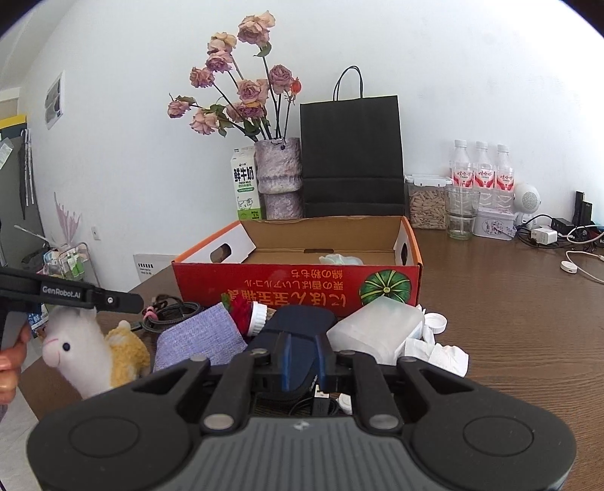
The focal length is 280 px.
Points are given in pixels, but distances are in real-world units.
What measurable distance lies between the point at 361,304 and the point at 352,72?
65.0cm

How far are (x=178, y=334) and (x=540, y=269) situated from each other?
579 mm

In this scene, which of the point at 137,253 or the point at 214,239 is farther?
the point at 137,253

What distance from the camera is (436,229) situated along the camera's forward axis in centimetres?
62.9

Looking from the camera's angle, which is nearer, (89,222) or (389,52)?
(389,52)

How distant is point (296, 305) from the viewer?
0.325 meters

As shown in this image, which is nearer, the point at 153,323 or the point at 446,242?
the point at 153,323

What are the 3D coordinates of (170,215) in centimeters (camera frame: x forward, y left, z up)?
(105.7, 54.8, 23.7)

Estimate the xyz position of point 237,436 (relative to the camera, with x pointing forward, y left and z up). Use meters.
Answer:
(0.050, 0.013, -0.034)

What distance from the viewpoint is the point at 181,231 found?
1.069 metres

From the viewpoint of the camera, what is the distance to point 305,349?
248mm

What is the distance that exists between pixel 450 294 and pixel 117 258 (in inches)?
62.55

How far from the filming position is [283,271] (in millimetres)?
327

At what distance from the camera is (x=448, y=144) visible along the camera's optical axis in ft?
2.024

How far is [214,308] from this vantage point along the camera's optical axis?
27.4cm

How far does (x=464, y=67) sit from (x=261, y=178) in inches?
25.76

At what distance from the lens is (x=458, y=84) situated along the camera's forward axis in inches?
20.89

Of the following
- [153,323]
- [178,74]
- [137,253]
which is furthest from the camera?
[137,253]

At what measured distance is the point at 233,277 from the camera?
0.349 m

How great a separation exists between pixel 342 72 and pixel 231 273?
65.3 centimetres

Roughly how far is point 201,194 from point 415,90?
79.3cm

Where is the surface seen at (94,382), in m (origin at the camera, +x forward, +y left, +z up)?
(0.172, 0.173, -0.091)

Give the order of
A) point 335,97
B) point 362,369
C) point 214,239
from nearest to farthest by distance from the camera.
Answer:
1. point 362,369
2. point 214,239
3. point 335,97
